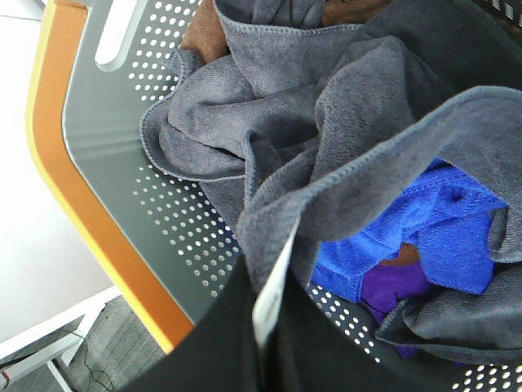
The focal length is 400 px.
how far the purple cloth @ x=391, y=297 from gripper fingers 26.3 centimetres.
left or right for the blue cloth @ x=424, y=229 Right.
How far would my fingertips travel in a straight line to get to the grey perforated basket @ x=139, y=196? 22.2 centimetres.
